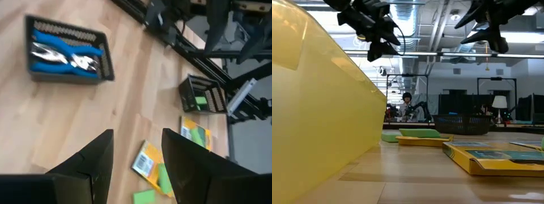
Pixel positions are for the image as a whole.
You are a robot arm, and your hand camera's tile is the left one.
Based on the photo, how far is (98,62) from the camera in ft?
1.246

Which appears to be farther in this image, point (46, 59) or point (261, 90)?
point (261, 90)

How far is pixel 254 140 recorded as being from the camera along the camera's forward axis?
2529mm

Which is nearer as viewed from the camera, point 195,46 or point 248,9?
point 248,9

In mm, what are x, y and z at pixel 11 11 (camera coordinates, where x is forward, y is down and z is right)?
(334, -174, -238)

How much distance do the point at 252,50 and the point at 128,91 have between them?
270 mm

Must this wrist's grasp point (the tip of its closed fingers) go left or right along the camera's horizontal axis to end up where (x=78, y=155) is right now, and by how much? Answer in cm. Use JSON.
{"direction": "left", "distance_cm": 2.5}

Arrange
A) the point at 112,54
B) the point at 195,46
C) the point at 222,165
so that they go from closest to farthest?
the point at 222,165, the point at 112,54, the point at 195,46

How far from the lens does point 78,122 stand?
1.103ft

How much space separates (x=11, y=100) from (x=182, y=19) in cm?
49.2

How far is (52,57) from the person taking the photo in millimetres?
320

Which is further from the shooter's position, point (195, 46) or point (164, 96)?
point (195, 46)

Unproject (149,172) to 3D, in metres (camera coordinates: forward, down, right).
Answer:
(0.383, 0.147, 0.028)

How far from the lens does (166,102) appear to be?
0.508 meters

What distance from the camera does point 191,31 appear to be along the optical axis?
757 mm

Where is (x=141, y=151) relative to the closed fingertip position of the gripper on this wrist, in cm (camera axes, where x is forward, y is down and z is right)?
(28.1, 8.4, 0.7)

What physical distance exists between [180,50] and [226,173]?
2.004 ft

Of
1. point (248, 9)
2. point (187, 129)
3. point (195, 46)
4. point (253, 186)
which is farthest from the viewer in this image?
point (195, 46)

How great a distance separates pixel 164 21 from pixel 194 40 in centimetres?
24.0

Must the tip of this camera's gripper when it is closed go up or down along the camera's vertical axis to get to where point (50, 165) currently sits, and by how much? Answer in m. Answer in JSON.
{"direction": "down", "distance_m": 0.081}

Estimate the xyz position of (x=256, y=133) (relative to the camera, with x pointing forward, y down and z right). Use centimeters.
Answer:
(263.4, 43.5, 165.8)

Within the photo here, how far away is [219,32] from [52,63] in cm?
26.5

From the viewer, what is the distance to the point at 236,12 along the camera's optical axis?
25.7 cm

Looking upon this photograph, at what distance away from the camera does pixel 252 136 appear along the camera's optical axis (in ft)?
8.369

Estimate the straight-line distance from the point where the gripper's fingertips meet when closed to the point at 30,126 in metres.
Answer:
0.247

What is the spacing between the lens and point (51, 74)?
11.70 inches
